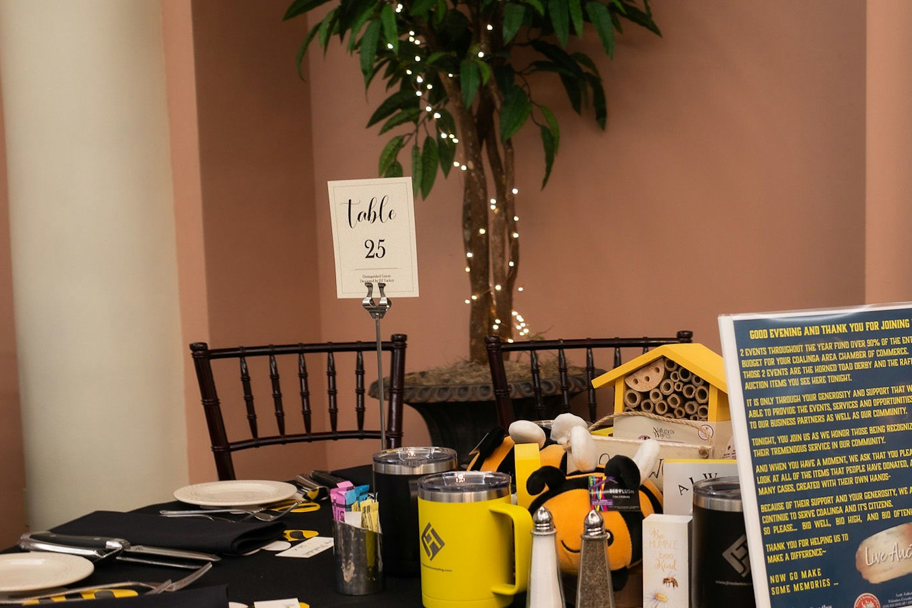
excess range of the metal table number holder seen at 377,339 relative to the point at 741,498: 52cm
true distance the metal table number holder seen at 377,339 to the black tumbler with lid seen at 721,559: 63cm
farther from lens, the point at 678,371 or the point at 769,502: the point at 678,371
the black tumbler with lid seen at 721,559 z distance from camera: 141cm
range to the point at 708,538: 141cm
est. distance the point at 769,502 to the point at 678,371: 35cm
